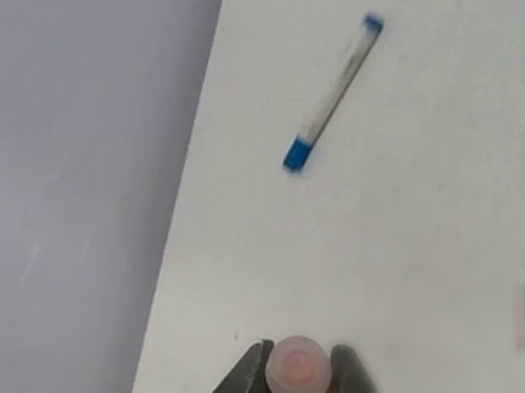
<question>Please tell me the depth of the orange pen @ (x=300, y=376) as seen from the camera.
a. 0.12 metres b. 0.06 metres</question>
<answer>a</answer>
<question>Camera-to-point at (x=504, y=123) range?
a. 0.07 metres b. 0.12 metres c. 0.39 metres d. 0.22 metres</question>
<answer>c</answer>
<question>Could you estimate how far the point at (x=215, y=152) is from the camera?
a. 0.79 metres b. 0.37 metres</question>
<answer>a</answer>
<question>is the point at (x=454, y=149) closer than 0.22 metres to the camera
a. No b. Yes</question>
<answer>a</answer>
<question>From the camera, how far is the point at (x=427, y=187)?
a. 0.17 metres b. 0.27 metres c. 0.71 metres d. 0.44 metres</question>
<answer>d</answer>
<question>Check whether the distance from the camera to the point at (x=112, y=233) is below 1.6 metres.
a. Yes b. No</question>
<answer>a</answer>
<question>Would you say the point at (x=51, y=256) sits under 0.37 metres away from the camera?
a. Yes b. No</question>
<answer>b</answer>
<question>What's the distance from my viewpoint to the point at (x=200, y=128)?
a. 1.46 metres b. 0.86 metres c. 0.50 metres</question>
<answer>b</answer>
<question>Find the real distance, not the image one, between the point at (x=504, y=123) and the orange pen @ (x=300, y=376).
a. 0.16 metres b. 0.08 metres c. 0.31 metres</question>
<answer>c</answer>
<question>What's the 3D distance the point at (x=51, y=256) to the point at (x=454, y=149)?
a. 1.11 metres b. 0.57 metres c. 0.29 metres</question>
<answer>b</answer>
